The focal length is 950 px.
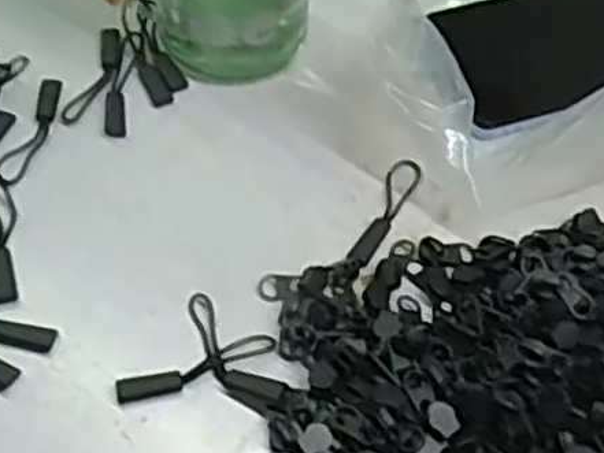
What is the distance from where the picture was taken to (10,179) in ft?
1.355

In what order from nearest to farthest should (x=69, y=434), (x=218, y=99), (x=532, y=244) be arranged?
1. (x=69, y=434)
2. (x=532, y=244)
3. (x=218, y=99)

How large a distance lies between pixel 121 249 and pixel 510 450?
6.88 inches

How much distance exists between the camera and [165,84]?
447 mm

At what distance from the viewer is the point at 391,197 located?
0.413 metres

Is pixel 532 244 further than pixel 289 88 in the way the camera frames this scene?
No

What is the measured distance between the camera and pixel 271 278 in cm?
38.6

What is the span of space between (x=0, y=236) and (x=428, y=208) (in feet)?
0.584

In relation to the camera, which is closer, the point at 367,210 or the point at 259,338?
the point at 259,338

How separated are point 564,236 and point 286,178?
0.405ft

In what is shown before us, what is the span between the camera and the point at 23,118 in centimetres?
43.2

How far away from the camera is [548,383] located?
1.141 ft

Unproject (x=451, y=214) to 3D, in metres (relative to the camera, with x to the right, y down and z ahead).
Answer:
(0.066, -0.005, 0.411)

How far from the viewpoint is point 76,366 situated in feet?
1.202

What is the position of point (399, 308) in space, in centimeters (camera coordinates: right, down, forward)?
(3.9, 3.3, 37.4)

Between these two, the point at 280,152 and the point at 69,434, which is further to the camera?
the point at 280,152

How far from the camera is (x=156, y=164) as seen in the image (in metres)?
0.422

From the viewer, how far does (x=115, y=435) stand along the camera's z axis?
351mm

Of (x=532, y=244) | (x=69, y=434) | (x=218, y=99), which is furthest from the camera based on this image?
(x=218, y=99)

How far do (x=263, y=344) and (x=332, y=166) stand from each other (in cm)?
9.4

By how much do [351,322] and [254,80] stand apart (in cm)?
14.2

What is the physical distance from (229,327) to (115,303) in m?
0.046

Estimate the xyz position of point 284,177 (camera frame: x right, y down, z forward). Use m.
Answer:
(-0.008, -0.022, 0.419)
